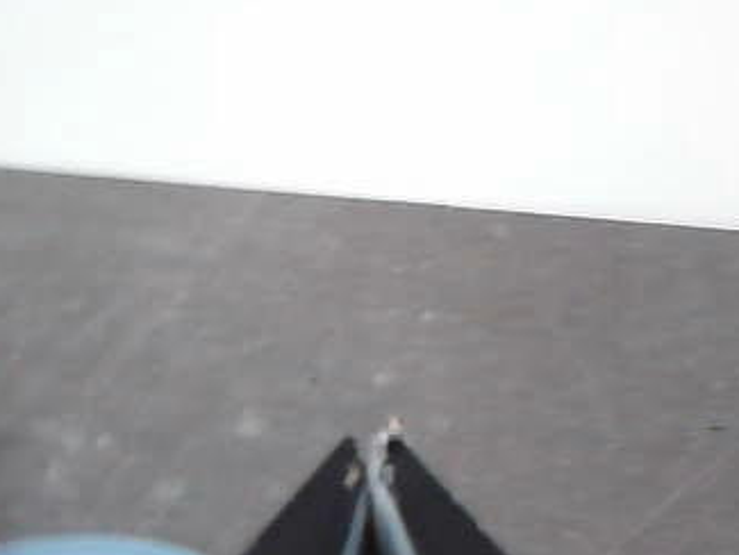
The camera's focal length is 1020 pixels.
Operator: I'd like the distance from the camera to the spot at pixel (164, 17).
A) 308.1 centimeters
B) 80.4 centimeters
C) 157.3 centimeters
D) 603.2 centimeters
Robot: B
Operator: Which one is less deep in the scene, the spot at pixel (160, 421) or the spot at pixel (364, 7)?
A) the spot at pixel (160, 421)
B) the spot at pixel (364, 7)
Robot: A
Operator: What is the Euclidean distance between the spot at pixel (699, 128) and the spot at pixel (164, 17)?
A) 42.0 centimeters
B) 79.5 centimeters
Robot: A
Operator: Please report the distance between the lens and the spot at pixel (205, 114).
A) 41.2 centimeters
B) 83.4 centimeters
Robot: B
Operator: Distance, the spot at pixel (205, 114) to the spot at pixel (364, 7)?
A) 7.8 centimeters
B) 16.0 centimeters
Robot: B
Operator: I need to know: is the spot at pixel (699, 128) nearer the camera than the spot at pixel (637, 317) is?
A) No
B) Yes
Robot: A
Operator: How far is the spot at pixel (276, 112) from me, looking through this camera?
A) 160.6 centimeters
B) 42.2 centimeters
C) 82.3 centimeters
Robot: C
